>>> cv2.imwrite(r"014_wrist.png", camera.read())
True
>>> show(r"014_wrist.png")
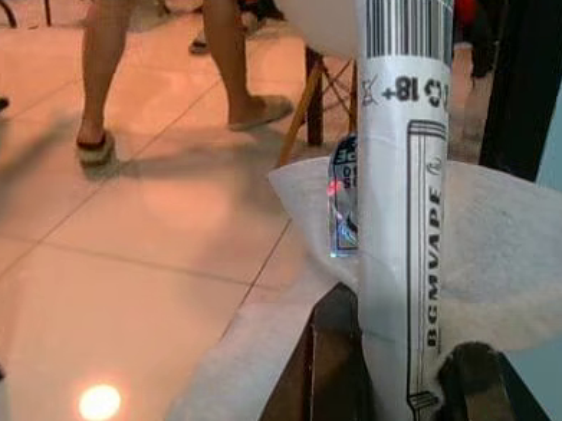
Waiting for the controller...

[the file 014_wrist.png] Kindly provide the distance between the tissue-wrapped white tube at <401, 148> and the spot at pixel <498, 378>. 1.3 inches
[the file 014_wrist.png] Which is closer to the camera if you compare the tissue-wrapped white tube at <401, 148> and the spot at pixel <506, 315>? the tissue-wrapped white tube at <401, 148>
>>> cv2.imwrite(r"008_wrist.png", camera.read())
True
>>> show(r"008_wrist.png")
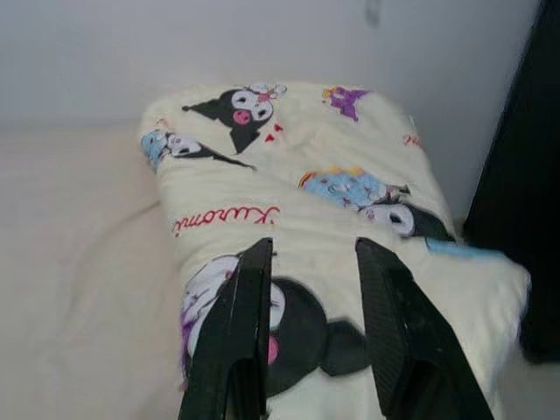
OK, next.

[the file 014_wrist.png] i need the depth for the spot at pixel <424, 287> 3.0 inches
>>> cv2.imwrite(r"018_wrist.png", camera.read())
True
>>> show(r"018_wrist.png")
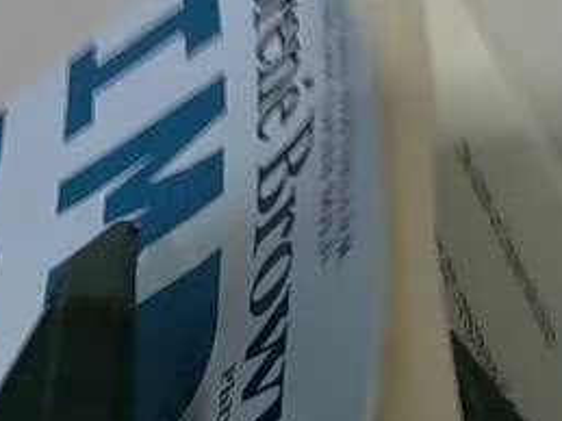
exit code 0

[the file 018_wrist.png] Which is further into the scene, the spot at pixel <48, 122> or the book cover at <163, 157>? the spot at pixel <48, 122>
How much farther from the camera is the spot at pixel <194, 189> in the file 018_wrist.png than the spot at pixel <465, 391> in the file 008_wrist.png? 2.5 inches
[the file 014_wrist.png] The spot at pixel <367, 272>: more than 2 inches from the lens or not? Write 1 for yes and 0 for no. 1
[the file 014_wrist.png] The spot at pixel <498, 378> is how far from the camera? 2.9 inches
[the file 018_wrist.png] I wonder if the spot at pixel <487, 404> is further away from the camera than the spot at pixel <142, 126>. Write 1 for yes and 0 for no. 0
